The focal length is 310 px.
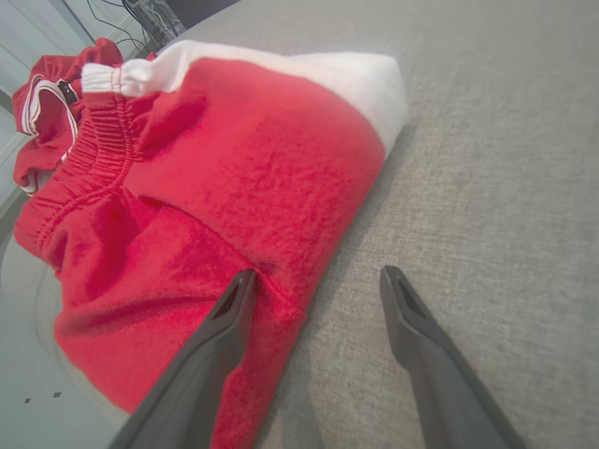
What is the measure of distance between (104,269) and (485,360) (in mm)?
137

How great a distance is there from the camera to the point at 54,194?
0.476 ft

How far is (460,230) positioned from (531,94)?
52mm

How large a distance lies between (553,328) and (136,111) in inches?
6.47

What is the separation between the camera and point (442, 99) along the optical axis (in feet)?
0.381

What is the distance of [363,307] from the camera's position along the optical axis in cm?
9.5

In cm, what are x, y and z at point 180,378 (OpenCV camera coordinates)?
(-2.5, 3.3, 6.4)

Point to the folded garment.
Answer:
[214, 187]

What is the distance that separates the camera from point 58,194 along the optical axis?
144 mm

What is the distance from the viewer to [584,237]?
0.071 metres

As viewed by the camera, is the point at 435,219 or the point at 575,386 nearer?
the point at 575,386

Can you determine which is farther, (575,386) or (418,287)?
(418,287)

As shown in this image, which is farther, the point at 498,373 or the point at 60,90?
the point at 60,90

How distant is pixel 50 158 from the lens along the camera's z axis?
353 millimetres

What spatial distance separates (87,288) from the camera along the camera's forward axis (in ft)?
0.406

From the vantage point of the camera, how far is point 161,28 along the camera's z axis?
4.689 ft

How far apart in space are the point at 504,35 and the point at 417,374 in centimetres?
12.6

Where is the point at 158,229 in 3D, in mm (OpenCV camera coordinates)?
(-57, 2, 128)
